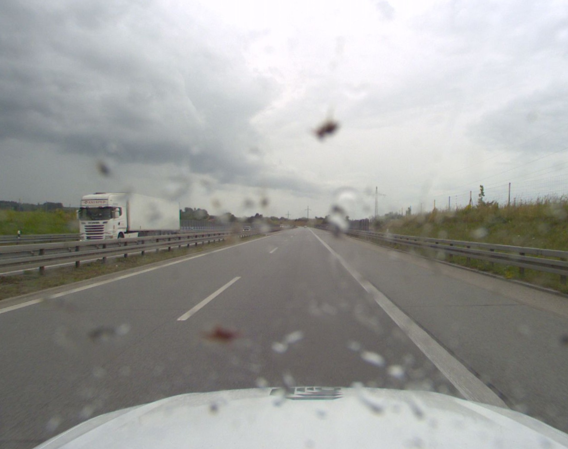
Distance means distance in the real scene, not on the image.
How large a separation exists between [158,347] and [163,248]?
20.5 meters

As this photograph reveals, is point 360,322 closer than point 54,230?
Yes

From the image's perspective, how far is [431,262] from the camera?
17146 mm

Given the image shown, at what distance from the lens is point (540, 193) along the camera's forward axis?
20313 millimetres

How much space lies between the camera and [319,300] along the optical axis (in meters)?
8.76

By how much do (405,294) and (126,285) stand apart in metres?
7.18

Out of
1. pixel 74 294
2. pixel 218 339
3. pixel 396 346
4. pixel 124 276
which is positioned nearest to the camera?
pixel 396 346

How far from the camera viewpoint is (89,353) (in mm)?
5400

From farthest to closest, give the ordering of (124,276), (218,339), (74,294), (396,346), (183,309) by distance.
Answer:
(124,276) → (74,294) → (183,309) → (218,339) → (396,346)

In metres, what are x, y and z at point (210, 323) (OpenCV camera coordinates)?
(-1.16, 1.55, 6.98)

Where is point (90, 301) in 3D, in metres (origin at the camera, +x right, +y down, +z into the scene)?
(-3.98, 1.57, 9.16)

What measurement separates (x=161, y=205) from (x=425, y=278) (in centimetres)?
3242

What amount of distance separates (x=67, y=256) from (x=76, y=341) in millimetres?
8837

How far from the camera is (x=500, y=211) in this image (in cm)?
2144

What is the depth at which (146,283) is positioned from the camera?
12.1m

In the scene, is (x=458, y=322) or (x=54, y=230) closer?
(x=458, y=322)

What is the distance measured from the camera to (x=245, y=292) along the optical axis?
398 inches

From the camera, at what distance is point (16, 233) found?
120 ft

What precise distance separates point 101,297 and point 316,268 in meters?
7.68

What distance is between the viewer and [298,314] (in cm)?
752

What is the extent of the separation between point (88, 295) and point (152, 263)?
8.52 metres

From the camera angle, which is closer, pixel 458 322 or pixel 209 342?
pixel 209 342

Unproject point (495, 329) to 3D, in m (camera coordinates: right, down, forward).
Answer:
(3.00, 1.47, 6.05)
